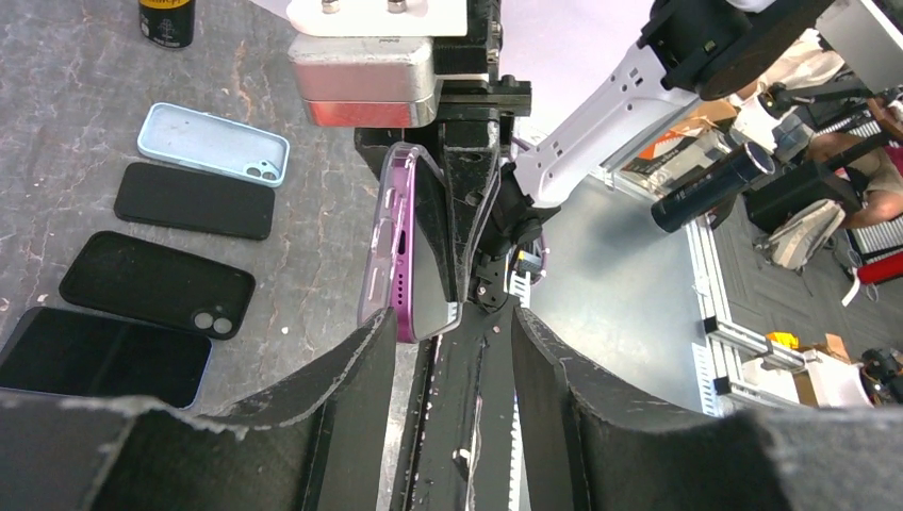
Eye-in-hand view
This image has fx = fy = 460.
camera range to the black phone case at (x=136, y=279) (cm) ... 43.5
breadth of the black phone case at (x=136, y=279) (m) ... 0.076
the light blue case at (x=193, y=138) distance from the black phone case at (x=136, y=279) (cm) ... 18.3
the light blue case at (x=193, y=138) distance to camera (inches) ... 20.8
